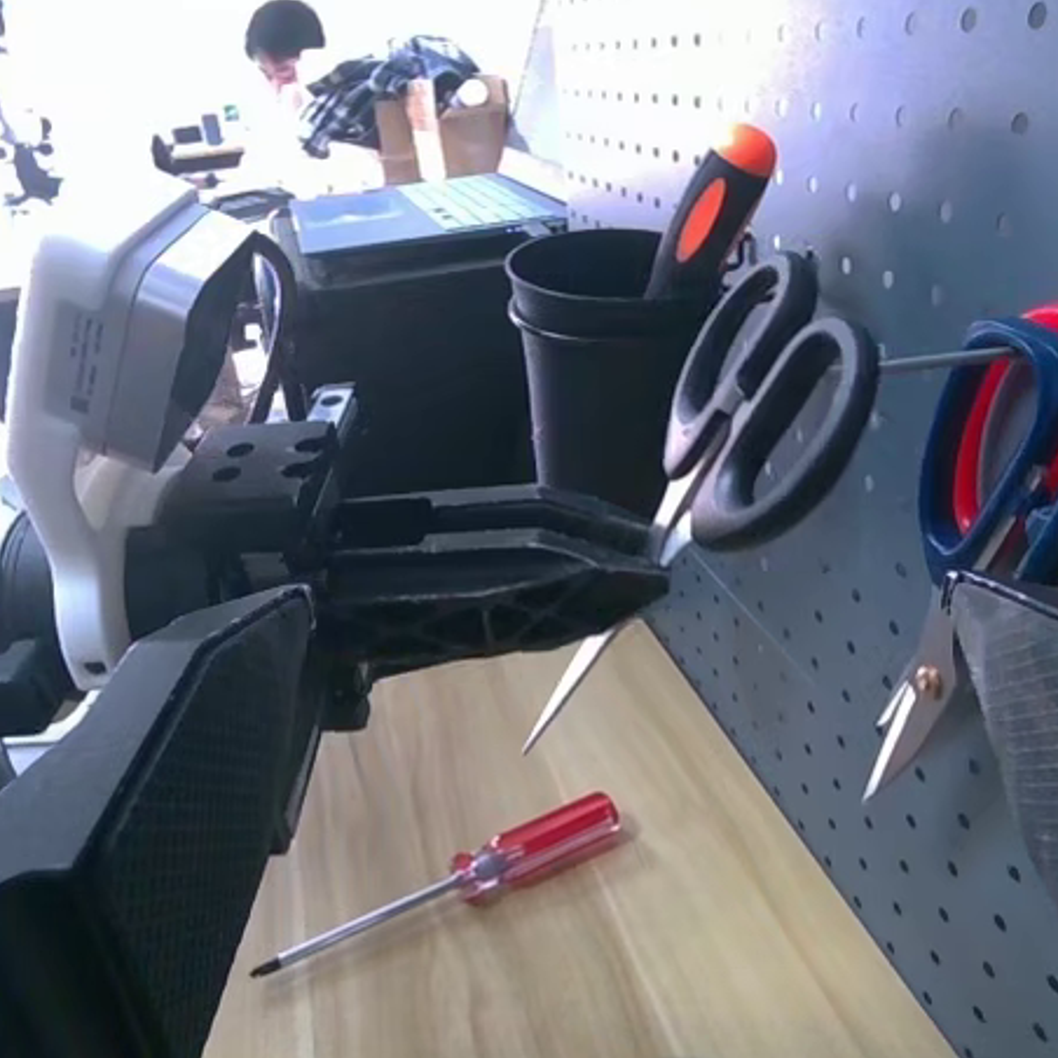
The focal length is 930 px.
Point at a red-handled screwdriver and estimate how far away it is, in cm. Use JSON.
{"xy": [576, 827], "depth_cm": 44.1}
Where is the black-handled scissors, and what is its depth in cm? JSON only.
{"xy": [743, 392], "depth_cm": 20.4}
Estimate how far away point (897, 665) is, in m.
0.333
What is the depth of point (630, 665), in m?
0.579
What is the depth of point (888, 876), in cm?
36.9
